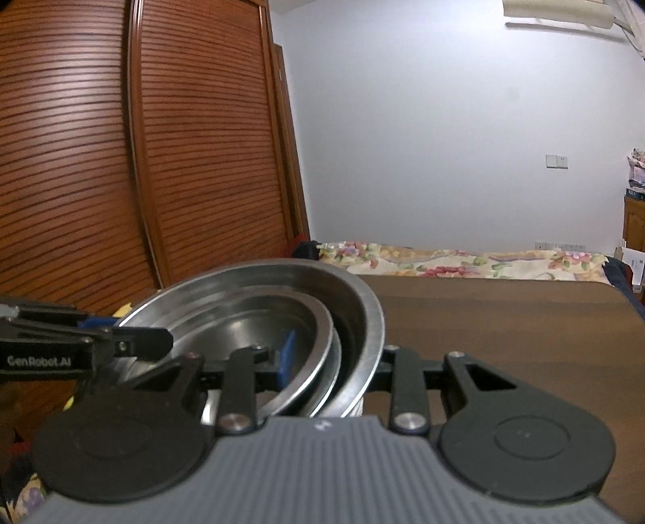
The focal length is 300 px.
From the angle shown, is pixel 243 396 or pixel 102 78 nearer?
pixel 243 396

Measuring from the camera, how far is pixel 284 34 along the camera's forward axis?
2.01 meters

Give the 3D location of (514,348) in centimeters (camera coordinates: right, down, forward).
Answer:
(20.5, 9.2, 26.4)

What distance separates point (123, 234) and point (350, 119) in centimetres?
184.5

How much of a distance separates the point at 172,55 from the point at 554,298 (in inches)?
46.82

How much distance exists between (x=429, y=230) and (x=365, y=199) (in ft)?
1.79

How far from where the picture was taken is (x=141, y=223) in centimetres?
76.8

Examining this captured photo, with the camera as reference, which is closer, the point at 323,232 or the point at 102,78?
the point at 102,78

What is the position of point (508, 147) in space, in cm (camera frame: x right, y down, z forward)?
(122.3, -76.8, 159.6)

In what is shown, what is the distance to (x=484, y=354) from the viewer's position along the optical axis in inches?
10.54

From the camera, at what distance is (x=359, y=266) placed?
1.29 m

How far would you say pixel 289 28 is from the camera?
1.97 meters

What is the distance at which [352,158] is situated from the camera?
2.16 meters

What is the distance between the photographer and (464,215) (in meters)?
1.91

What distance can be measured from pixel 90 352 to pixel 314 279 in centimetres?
13.2

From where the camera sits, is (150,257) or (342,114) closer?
(150,257)

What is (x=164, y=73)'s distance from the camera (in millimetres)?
717

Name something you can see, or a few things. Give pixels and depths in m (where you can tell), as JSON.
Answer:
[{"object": "inner bowls", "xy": [250, 314], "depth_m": 0.180}, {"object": "outer bowl", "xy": [365, 310]}]
